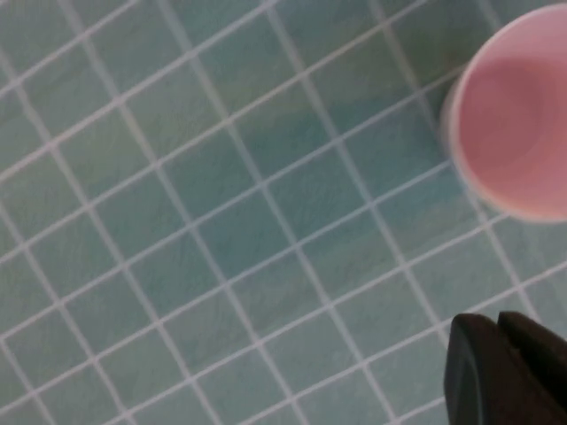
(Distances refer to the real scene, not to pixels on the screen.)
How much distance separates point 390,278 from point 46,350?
0.213m

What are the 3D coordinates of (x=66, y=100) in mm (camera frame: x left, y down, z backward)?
(126, -68, -311)

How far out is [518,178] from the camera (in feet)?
0.918

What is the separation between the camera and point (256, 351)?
1.042ft

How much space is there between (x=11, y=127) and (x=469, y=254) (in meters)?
0.271

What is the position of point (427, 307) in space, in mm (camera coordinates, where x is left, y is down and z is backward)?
(-79, 49, -302)

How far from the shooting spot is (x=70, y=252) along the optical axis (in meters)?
0.323

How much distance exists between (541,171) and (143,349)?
0.243 metres

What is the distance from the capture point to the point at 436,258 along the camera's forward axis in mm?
297

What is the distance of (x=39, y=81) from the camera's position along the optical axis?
12.24 inches

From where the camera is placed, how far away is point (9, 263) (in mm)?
328

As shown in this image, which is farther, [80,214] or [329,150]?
[80,214]

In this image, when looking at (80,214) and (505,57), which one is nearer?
(505,57)

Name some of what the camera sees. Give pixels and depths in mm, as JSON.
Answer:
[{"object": "pink cup", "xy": [514, 134], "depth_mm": 283}]

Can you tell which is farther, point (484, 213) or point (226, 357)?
point (226, 357)

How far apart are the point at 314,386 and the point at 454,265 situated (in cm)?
10.7

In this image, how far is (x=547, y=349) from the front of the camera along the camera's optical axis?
96mm

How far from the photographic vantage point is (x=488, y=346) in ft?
0.318
